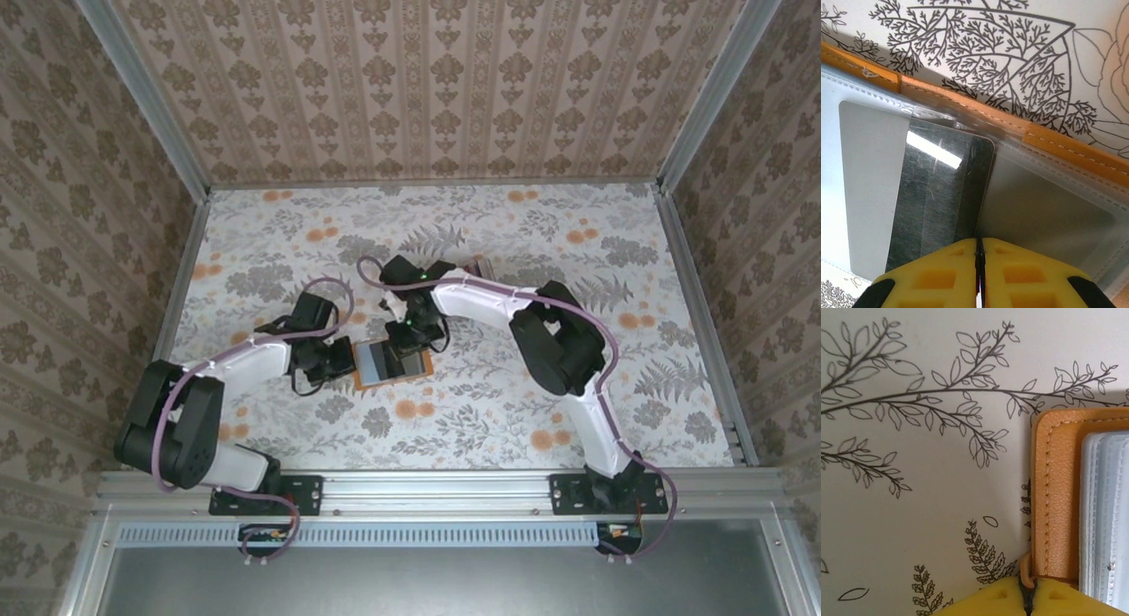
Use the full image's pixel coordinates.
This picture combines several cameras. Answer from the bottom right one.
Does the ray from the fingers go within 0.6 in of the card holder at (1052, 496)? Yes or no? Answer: No.
